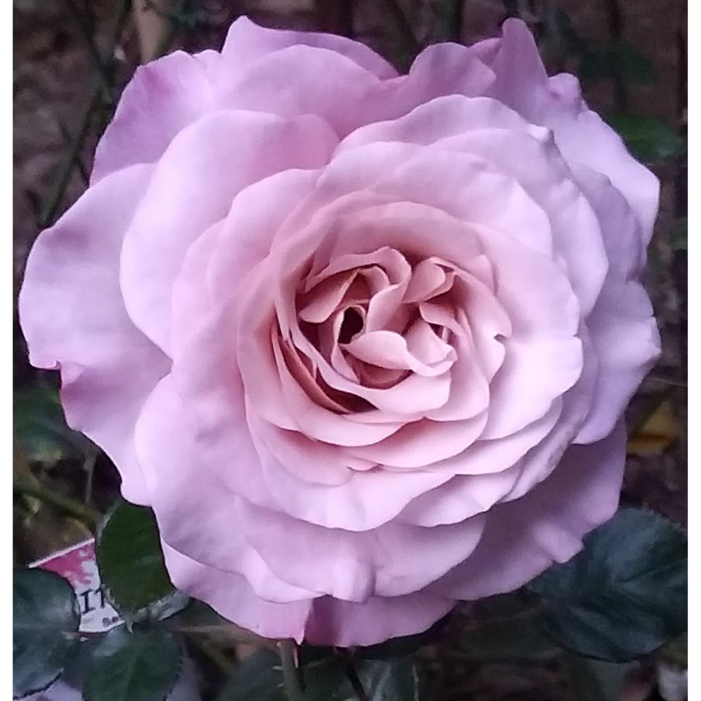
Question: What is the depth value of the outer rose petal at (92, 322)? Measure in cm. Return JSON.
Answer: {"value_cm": 23.0}

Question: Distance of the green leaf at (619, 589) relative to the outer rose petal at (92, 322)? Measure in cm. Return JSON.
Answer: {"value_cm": 12.8}

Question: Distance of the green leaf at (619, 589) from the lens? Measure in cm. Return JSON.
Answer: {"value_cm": 29.6}

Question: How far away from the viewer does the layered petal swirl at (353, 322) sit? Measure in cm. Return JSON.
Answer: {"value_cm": 23.9}

